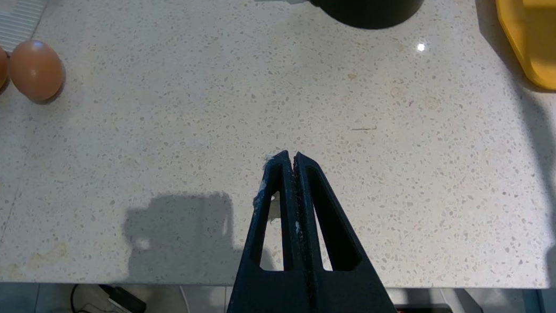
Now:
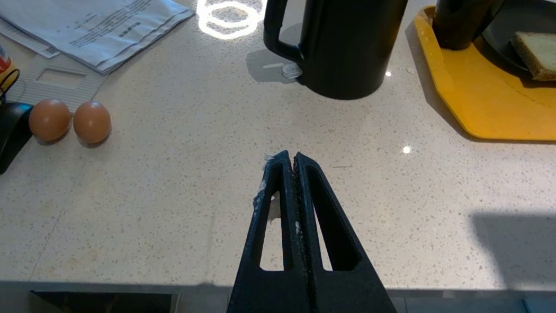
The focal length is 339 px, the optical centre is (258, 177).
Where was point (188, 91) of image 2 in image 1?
[163, 17]
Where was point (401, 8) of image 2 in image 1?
out of view
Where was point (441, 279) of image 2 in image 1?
[473, 277]
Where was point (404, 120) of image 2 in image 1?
[448, 60]
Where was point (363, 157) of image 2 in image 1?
[391, 115]
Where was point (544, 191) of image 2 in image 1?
out of view
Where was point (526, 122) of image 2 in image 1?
out of view
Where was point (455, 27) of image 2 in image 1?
out of view
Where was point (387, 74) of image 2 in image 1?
out of view
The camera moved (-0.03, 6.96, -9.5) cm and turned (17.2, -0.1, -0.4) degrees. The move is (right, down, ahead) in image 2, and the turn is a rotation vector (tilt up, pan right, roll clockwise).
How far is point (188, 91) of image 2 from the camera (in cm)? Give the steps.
In image 1: (163, 17)
Lens distortion: small
With the camera's turn undone = (163, 17) rotated by (-17.2, 0.1, 0.4) degrees = (173, 128)
Shift in y = 128 − 91 = 37 px
Pixels from centre = 128 − 177 = -49 px
Depth = (focal length × move down − pixels from centre × move ahead) ÷ shift = (339 × 6.96 − (-49) × (-9.5)) ÷ 37 = (2359.44 − 465.5) ÷ 37 = 1893.94 ÷ 37 = 51.2 cm
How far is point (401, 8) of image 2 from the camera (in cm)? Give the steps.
In image 1: out of view, so can't triangulate
Depth ≈ 40.6 cm
